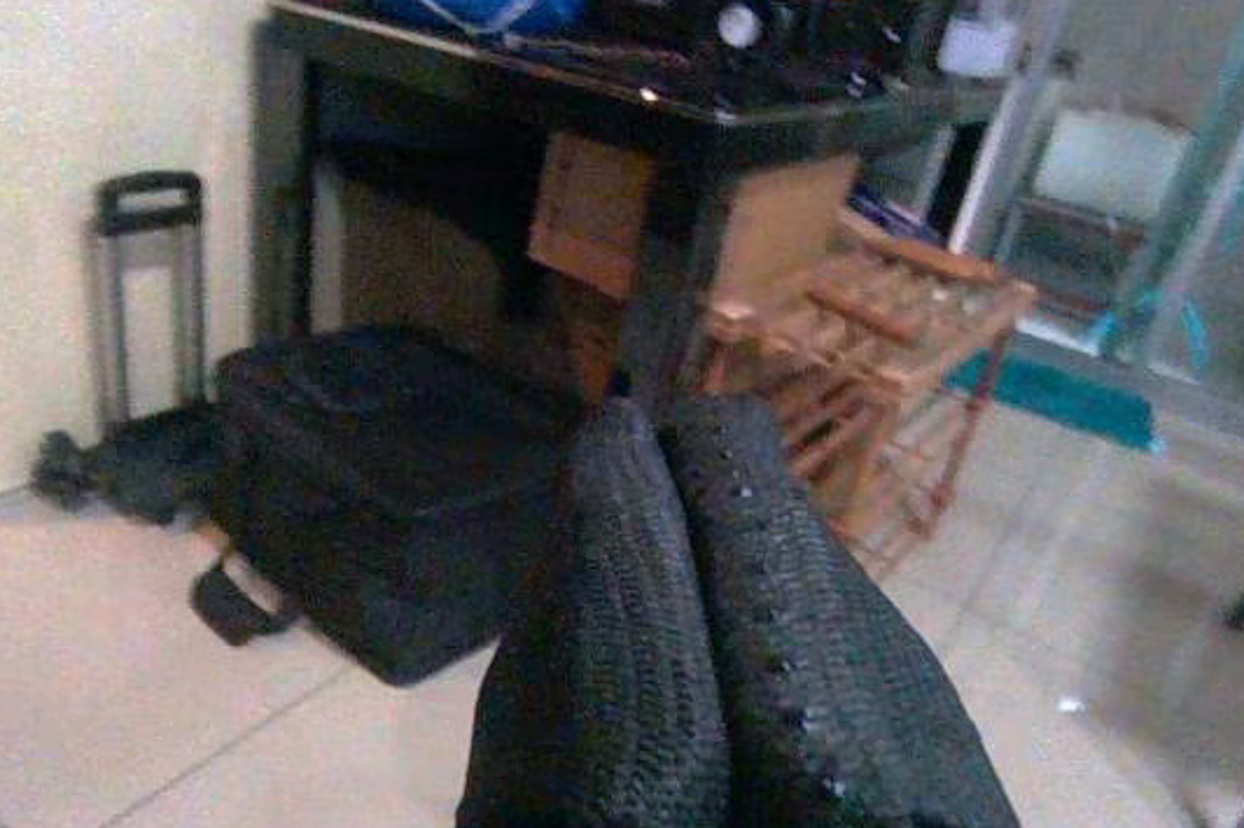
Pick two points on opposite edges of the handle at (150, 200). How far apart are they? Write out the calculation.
Physical span ≈ 13.2 cm
Edge pixels: (98, 208), (202, 194)
Apparent span = √((202 - 98)² + (208 - 194)²) = 105 px
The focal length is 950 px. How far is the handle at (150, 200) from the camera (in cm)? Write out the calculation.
Distance = focal length × physical span / apparent span = 950 × 13.2 / 105 = 119.4 cm
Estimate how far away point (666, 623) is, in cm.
6.2
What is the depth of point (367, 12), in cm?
117.3
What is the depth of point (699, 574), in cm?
7.1
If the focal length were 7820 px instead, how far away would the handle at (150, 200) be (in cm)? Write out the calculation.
Distance = focal length × physical span / apparent span = 7820 × 13.2 / 105 = 983.1 cm
